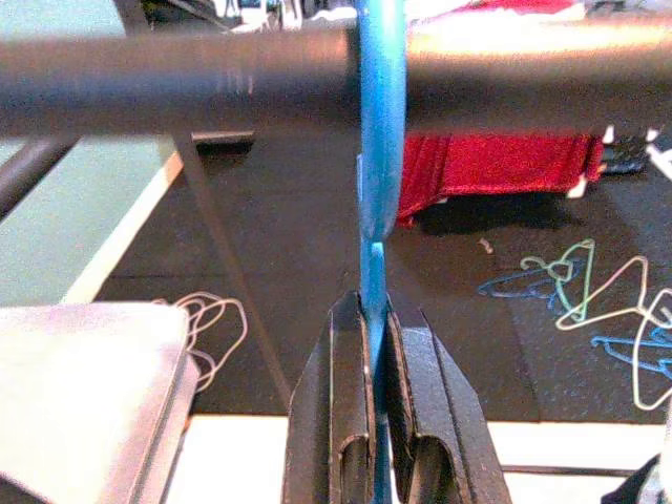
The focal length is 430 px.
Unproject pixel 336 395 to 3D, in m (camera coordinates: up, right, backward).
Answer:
(-0.024, 0.000, -0.071)

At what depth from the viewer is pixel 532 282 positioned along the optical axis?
1.204 metres

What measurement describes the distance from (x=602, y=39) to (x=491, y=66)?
0.020 metres

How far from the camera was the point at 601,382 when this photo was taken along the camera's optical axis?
968 mm

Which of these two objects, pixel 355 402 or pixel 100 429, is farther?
pixel 100 429

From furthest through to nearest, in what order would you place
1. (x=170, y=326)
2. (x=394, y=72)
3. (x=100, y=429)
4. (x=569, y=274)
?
(x=569, y=274), (x=170, y=326), (x=100, y=429), (x=394, y=72)

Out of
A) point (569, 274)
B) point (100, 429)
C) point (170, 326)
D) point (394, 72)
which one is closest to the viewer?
point (394, 72)

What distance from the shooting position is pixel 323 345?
0.084 meters

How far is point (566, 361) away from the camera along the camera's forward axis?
1015 millimetres

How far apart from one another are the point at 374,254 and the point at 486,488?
4.1 centimetres

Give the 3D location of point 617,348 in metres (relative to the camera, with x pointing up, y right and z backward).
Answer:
(-0.240, 0.678, -1.022)

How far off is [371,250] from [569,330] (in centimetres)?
117.4

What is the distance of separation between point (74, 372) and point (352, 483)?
79.2 cm

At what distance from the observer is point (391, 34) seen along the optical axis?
65 mm

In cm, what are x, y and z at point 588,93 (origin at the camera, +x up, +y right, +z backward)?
(3.1, 5.1, -8.5)

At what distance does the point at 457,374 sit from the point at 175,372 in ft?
2.533

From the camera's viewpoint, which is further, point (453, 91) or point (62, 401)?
point (62, 401)

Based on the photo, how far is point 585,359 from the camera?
39.87 inches

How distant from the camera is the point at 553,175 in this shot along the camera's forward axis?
116.3 centimetres

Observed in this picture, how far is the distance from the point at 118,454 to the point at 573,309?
1.078m

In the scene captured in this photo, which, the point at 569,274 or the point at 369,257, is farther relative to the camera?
the point at 569,274

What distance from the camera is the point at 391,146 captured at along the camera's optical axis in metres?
0.072

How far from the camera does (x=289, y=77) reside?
78 millimetres
